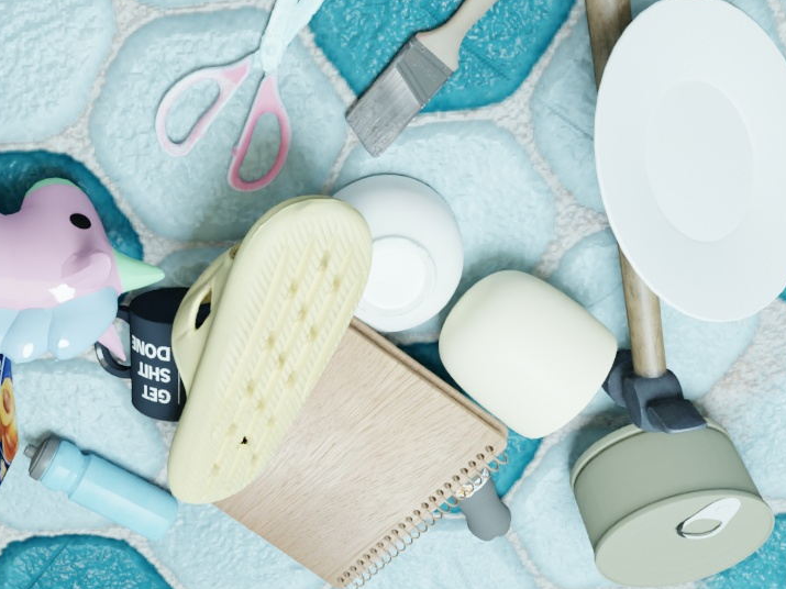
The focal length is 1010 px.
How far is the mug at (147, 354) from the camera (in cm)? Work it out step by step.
Edges: (160, 287), (160, 420)
Physical span ≈ 9.9 cm
Span in pixels = 420 − 287 = 133 px
Depth = focal length × physical span / span in pixels = 1010 × 9.9 / 133 = 75.2 cm
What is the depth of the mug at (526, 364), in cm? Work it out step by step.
Edges: (459, 299), (589, 402)
Physical span ≈ 12.0 cm
Span in pixels = √((589 − 459)² + (402 − 299)²) = 166 px
Depth = focal length × physical span / span in pixels = 1010 × 12.0 / 166 = 73.0 cm
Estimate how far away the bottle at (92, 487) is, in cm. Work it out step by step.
Edges: (26, 448), (173, 522)
Physical span ≈ 13.2 cm
Span in pixels = √((173 − 26)² + (522 − 448)²) = 165 px
Depth = focal length × physical span / span in pixels = 1010 × 13.2 / 165 = 80.8 cm
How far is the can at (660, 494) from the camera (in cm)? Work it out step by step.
Edges: (579, 511), (772, 511)
Physical span ≈ 14.5 cm
Span in pixels = 772 − 579 = 193 px
Depth = focal length × physical span / span in pixels = 1010 × 14.5 / 193 = 75.9 cm
